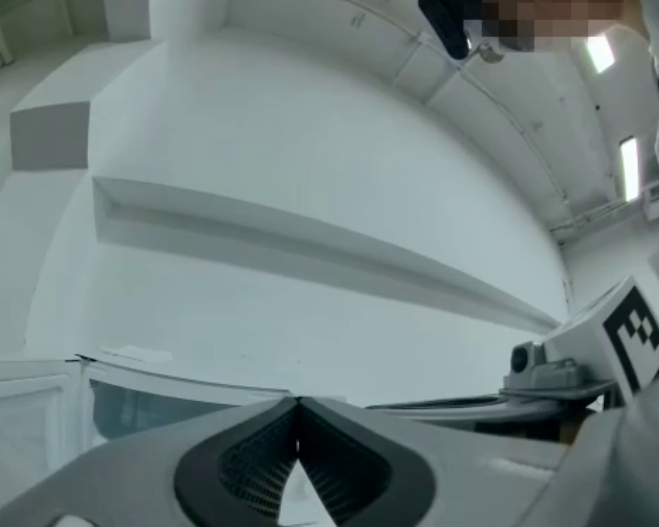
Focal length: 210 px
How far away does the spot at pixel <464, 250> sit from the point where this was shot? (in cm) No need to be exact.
Around 102 cm

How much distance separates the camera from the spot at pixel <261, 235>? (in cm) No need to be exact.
Around 74 cm

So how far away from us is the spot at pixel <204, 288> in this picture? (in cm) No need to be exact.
Around 59 cm

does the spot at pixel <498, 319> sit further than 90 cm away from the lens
Yes

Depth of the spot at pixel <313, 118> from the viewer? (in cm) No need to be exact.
Around 88 cm

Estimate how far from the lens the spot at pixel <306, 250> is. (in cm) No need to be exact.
Around 80 cm

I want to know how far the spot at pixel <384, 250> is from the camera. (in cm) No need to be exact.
Around 82 cm

